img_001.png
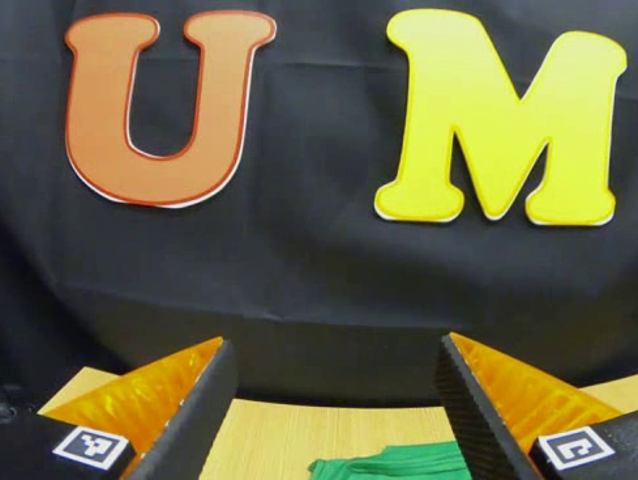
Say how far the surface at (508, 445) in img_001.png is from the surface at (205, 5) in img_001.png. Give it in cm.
59.6 centimeters
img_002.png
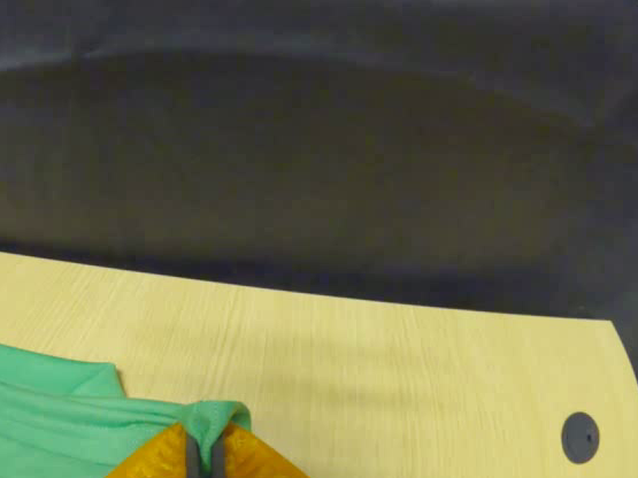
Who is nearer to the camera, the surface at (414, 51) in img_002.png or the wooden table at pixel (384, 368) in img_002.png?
The surface at (414, 51) in img_002.png
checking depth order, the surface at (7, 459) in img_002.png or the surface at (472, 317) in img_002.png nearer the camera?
The surface at (7, 459) in img_002.png
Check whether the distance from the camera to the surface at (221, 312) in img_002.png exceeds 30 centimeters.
No
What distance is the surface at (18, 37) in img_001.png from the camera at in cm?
44.4 centimeters
